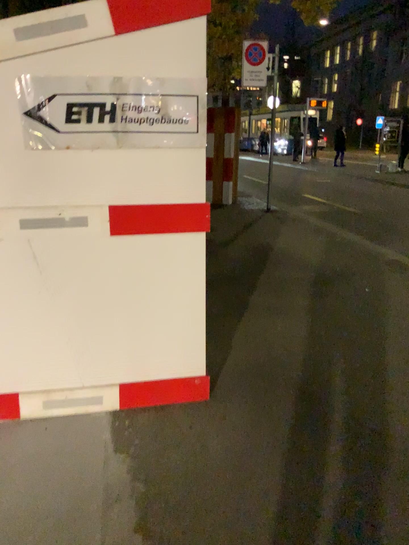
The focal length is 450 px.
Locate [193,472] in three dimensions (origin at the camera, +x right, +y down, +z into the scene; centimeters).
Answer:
(-4, 90, 196)

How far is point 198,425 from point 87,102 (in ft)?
5.35

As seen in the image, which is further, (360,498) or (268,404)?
(268,404)

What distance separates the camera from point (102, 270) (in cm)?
221

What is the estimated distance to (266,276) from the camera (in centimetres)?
463

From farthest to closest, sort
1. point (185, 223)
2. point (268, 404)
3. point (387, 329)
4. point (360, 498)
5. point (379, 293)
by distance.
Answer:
point (379, 293) → point (387, 329) → point (268, 404) → point (185, 223) → point (360, 498)

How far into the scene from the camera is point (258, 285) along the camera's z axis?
14.4 feet

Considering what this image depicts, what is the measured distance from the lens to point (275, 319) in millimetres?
3656

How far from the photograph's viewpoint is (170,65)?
2.03 m

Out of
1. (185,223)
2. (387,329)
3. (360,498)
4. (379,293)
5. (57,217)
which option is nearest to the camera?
(360,498)

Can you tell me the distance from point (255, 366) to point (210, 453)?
2.95 feet

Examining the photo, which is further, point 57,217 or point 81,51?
point 57,217

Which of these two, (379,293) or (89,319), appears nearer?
(89,319)

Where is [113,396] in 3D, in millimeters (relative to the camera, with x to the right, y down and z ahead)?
(-484, 691, 2404)

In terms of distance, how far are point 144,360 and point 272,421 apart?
2.44 ft

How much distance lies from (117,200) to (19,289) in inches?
24.8

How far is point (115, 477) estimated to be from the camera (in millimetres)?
1936

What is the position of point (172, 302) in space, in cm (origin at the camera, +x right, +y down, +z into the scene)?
(-16, 19, 234)

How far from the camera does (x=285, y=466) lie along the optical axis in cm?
203

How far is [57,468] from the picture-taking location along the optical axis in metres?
1.98

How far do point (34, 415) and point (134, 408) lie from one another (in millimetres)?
511

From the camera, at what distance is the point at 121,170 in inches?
83.0

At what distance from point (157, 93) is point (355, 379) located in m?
2.01
